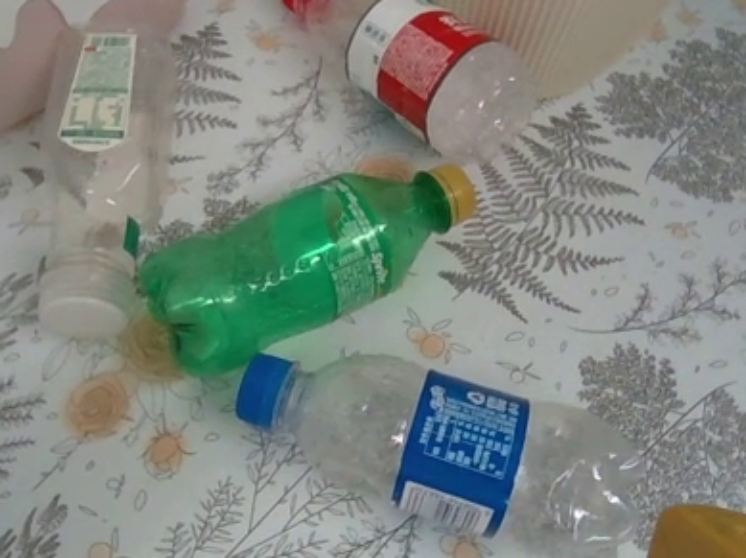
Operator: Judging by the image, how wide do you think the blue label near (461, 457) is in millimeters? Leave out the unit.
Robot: 41
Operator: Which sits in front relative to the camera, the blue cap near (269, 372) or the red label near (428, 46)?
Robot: blue cap
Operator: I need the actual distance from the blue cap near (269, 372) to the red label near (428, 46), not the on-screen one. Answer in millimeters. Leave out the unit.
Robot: 182
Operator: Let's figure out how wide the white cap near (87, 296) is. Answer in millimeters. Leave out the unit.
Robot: 41
